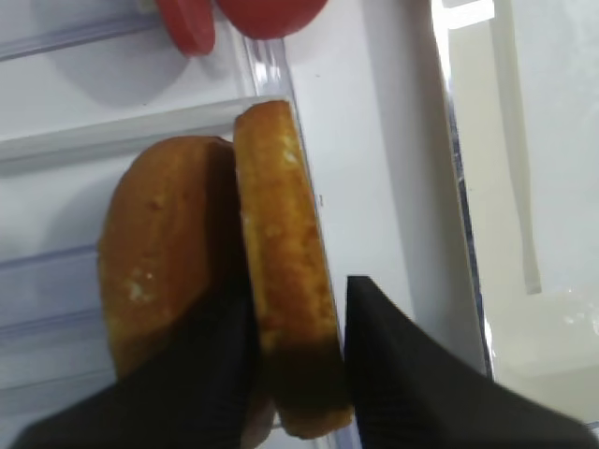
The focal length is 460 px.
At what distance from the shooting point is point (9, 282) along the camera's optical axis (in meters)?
0.204

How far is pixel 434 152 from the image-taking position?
0.639 ft

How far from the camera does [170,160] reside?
0.112 metres

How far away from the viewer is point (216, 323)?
3.57 inches

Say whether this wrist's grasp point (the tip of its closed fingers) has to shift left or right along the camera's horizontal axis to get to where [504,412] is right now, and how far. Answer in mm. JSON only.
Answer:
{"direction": "right", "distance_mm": 25}

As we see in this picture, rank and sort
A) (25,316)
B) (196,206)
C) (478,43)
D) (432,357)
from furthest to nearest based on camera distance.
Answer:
(25,316)
(478,43)
(196,206)
(432,357)

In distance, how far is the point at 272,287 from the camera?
0.308 feet

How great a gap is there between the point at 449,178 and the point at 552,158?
4.2cm

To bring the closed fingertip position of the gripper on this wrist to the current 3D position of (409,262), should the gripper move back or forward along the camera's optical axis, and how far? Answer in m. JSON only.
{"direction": "forward", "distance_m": 0.082}

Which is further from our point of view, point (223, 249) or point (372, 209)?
point (372, 209)

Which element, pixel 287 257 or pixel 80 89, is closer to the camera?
pixel 287 257

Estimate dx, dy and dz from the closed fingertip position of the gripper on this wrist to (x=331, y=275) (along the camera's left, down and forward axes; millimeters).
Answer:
(-13, 4, 84)

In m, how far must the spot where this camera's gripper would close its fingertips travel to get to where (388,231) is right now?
0.089

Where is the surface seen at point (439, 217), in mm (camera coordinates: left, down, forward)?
(-60, 6, 199)

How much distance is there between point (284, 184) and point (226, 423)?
0.047 m

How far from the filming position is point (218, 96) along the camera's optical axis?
0.191 meters

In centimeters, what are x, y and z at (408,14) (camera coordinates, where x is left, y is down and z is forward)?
(-4.3, -7.6, 18.5)

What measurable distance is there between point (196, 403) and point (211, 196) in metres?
0.063

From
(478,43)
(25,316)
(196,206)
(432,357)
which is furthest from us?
(25,316)

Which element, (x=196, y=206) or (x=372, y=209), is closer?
(x=196, y=206)

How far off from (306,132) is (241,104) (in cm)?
3.0

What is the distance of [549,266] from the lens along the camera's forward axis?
200 millimetres

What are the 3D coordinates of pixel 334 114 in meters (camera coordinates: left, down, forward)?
(-0.014, -0.037, 0.192)

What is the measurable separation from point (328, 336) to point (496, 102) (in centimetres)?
13.8

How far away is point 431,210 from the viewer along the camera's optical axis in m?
0.199

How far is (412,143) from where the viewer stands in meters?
0.194

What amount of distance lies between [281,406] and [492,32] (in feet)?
0.531
